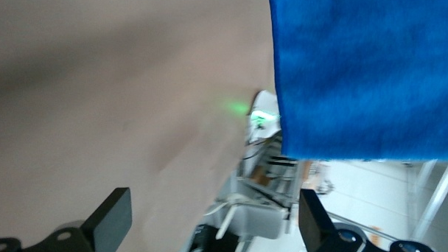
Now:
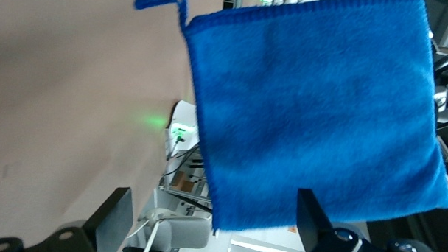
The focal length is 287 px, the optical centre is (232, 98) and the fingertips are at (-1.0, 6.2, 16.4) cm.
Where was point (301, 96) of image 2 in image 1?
[361, 43]
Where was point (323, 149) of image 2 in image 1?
[380, 91]
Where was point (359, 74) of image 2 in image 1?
[415, 22]
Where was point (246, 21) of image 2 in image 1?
out of view
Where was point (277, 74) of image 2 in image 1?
[342, 25]
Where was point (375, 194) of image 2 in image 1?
[432, 136]
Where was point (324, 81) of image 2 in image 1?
[383, 29]
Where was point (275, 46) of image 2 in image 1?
[340, 1]
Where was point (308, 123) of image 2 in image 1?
[367, 67]
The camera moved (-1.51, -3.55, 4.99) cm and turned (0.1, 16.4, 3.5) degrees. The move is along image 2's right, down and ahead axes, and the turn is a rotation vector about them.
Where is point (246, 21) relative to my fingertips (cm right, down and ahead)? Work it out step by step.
Same point in image 1: out of view, so can't triangulate
Depth ~ 16.1 cm
Right of the camera = (x - centre x) * depth / focal length = (246 - 232) * 16.1 / 287 = 0.8 cm
Down from the camera = (y - centre y) * depth / focal length = (21 - 98) * 16.1 / 287 = -4.3 cm
Offset = (right, down, depth) - fingertips = (0.8, -4.3, 16.1) - (-1.0, 6.2, 16.4) = (1.8, -10.5, -0.3) cm
Would closing now pinch that exact spot? no
